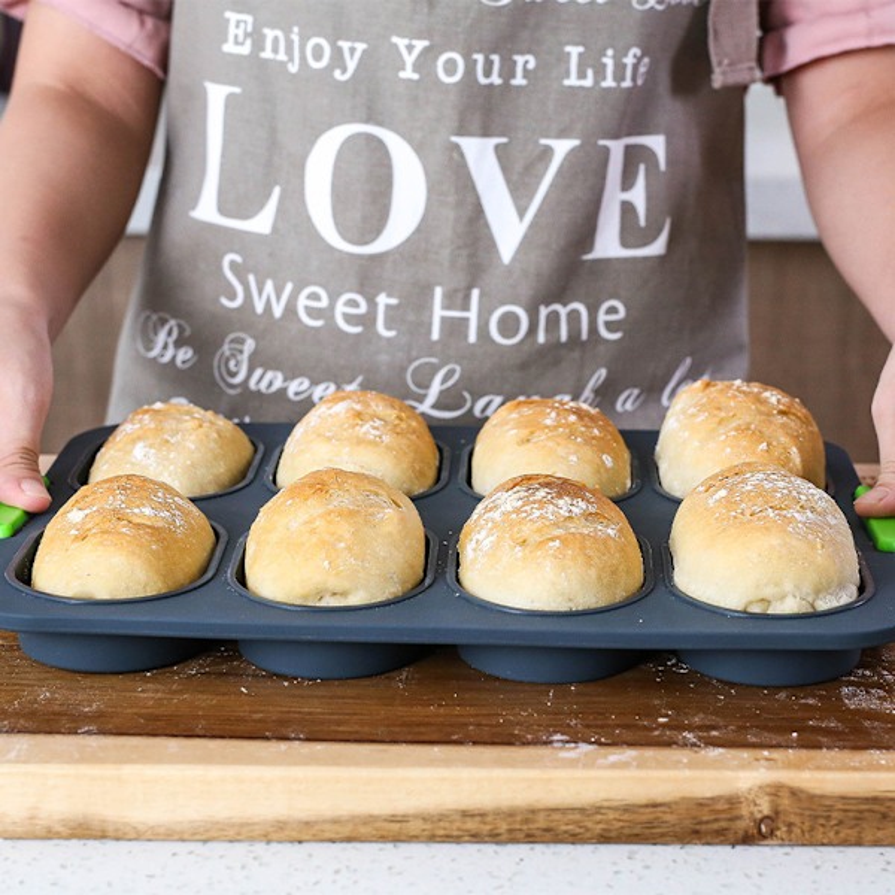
depth at the bread roll at (762,543)	82.7 centimetres
the bread roll at (762,543) grasp width	7.9 centimetres
